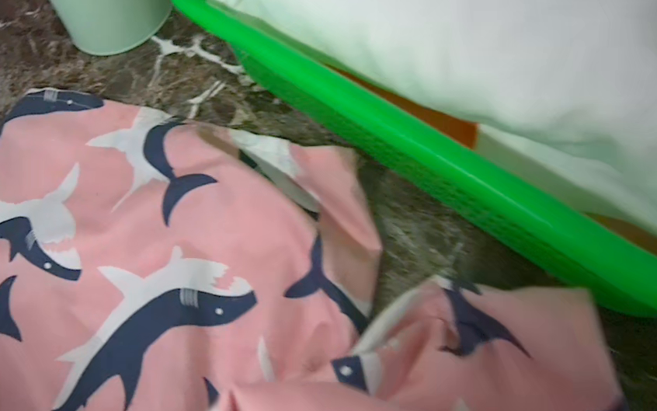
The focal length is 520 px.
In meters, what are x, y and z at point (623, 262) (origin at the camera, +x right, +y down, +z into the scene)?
(0.102, 0.019, 0.226)

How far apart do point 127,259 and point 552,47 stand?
0.26 metres

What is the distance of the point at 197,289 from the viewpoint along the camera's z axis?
0.32 meters

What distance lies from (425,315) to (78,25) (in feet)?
1.16

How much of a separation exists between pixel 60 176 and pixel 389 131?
259mm

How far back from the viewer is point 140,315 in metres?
0.31

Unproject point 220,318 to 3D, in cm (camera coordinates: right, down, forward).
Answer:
(-6.7, 6.3, 30.9)

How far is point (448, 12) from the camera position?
260 mm

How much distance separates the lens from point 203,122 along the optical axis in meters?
0.39

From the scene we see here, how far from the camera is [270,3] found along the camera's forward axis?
0.31 meters

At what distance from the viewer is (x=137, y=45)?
0.44 meters

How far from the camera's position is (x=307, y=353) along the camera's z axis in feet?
0.98

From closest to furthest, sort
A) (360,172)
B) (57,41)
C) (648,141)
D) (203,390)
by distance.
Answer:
(648,141) < (203,390) < (360,172) < (57,41)

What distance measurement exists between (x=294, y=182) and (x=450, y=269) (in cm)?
10.4

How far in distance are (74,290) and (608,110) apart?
30.7 centimetres

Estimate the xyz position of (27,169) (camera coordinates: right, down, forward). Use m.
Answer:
(-0.238, -0.026, 0.369)

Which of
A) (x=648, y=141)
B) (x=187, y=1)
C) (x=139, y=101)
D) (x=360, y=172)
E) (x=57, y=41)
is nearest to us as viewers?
(x=648, y=141)

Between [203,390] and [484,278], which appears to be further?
[484,278]

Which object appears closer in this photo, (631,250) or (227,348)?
(631,250)

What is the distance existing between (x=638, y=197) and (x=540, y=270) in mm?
86

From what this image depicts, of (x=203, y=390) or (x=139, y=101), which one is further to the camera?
(x=139, y=101)

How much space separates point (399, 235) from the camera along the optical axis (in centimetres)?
34.0

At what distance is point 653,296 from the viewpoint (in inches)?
8.77
